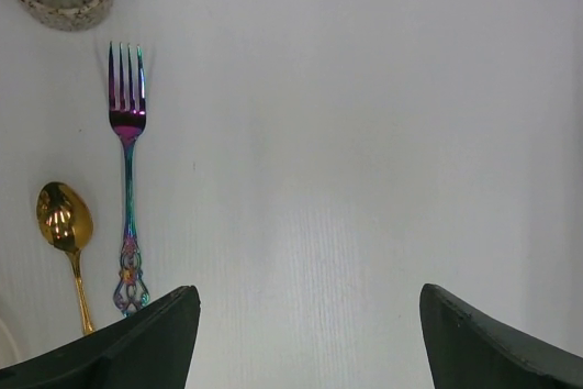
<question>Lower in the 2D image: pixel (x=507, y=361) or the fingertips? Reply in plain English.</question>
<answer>Pixel (x=507, y=361) is lower in the 2D image.</answer>
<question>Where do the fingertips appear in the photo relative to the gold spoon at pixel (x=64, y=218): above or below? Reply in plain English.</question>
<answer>The fingertips appear below the gold spoon at pixel (x=64, y=218) in the photo.</answer>
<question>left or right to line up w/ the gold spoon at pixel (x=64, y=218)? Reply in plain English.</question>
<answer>The lateral correction needed for the gold spoon at pixel (x=64, y=218) is to the left.</answer>
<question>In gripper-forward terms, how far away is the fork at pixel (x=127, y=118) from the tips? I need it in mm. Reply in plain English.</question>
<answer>Along the gripper's pointing direction, the fork at pixel (x=127, y=118) lies ahead of the fingertips by 197 mm.</answer>
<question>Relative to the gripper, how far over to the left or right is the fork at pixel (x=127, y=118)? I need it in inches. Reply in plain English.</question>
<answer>The left/right gap between the gripper fingers and the fork at pixel (x=127, y=118) measures 5 in to the left.</answer>
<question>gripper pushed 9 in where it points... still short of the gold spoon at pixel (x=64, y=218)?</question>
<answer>No</answer>
